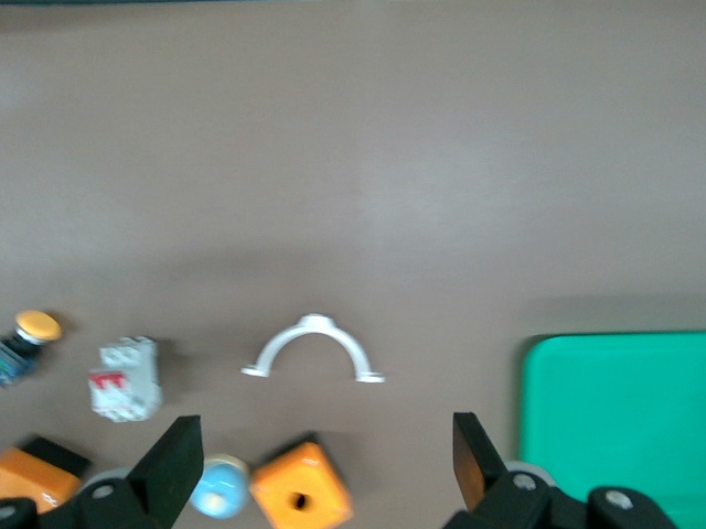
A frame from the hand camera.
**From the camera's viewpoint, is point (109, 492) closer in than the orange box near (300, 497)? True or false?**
True

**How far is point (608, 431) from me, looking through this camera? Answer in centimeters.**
About 52.8 cm

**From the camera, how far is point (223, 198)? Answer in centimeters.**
About 47.8 cm

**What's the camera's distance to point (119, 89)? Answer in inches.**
About 18.2 in

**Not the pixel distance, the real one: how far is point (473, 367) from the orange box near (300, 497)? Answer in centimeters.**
About 24.5 cm

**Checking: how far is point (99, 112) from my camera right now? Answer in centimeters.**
About 46.3 cm

